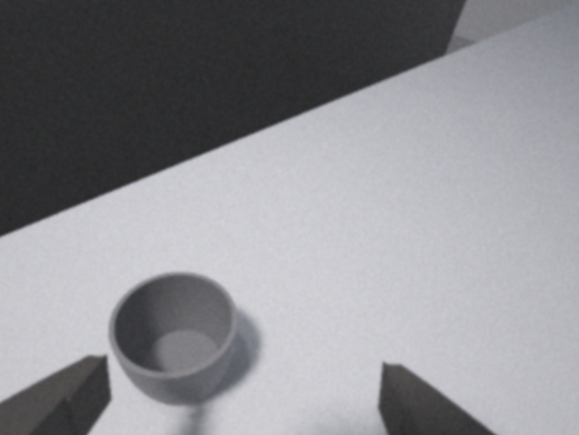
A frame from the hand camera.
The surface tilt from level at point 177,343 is 0°.
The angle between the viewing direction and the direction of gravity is 50°.
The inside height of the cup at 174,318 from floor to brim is 4 cm.
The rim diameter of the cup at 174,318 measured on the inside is 5 cm.
